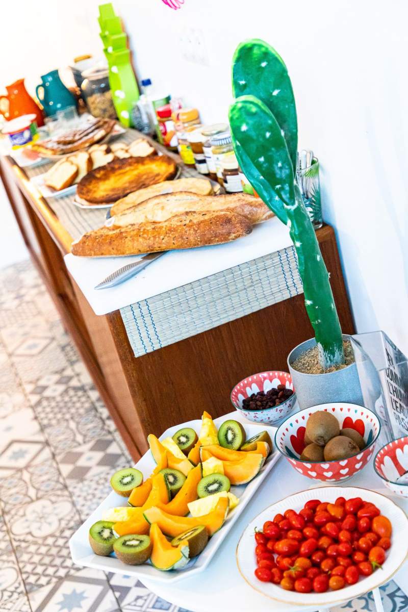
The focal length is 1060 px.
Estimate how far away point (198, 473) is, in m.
1.60
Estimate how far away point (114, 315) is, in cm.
187.1
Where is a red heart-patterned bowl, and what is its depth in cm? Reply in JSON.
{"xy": [336, 467], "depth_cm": 150.6}
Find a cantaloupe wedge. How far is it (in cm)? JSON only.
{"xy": [188, 521], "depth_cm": 152.0}
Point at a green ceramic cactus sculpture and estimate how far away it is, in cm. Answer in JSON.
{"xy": [278, 171], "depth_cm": 151.8}
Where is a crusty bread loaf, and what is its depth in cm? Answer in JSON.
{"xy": [164, 234], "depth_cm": 195.3}
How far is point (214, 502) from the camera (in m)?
1.53
